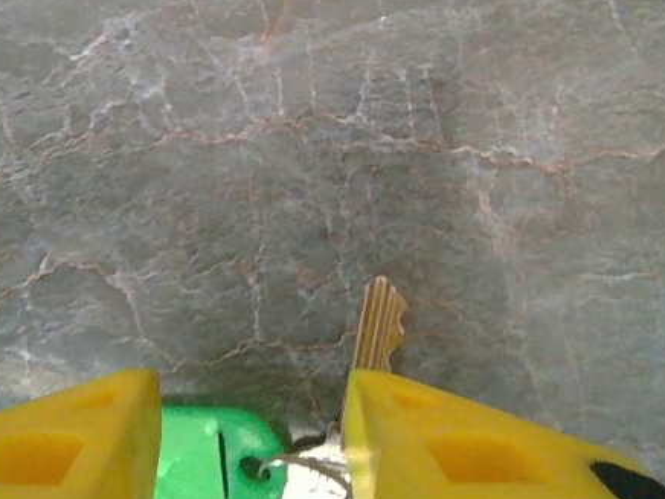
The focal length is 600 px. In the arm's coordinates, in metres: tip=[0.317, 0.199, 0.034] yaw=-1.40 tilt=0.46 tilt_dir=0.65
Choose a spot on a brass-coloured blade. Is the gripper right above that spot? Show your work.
Brass-coloured blade: at (380, 331)
Going straight down, the gripper lands at: (276, 357)
Gap right in the image ~ 0.019 m
Gap up in the image ~ 0.006 m
Image right, in the arm's axes = (cos(yaw), sin(yaw)) = (cos(-1.40), sin(-1.40)) = (0.170, -0.985)
Image up, in the arm's axes = (-sin(yaw), cos(yaw)) = (0.985, 0.170)
Move = gap right * image right + gap up * image up = 0.019 * (0.170, -0.985) + 0.006 * (0.985, 0.170) = (0.009, -0.018) m
New position = tip + move = (0.317, 0.199) + (0.009, -0.018) = (0.326, 0.181) m
Length of the move = sqrt(0.009**2 + (-0.018)**2) = 0.02012 m
Lined up (within 0.02 m)? 0.02012 >= 0.02, so no
